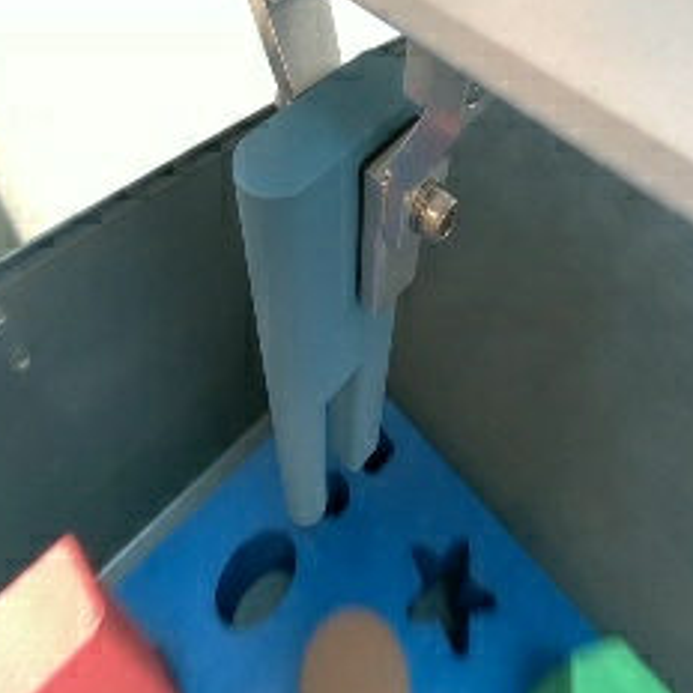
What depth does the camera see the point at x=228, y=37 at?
0.309 m, roughly.

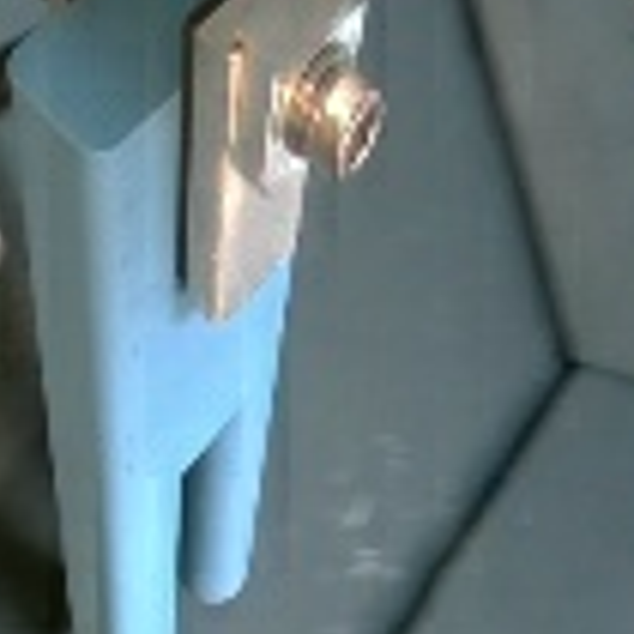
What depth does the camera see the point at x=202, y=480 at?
0.209 m, roughly.

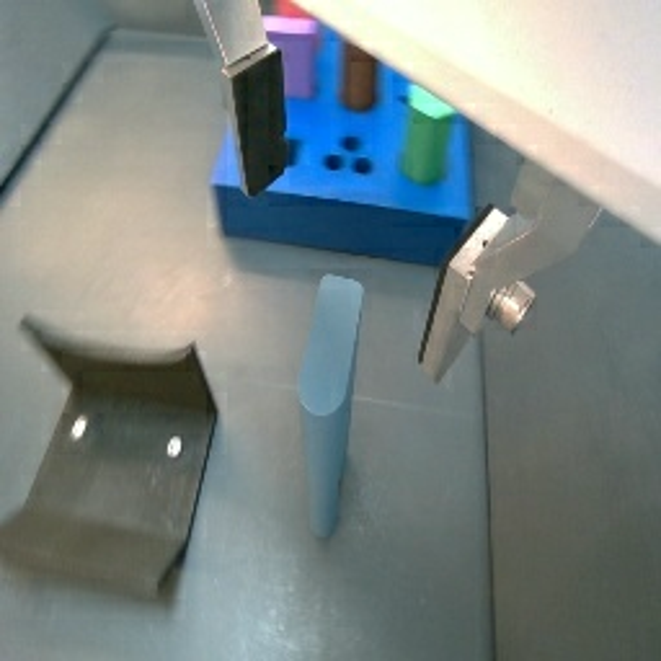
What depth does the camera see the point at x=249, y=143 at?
0.145 m, roughly.

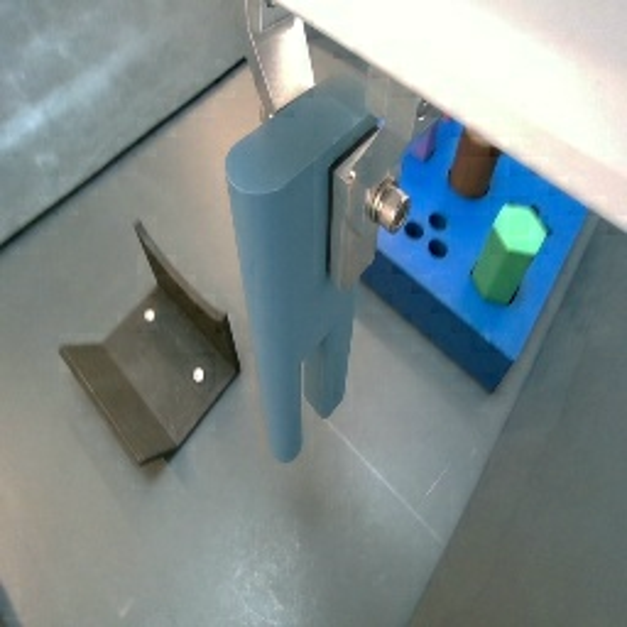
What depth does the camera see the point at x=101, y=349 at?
0.365 m, roughly.

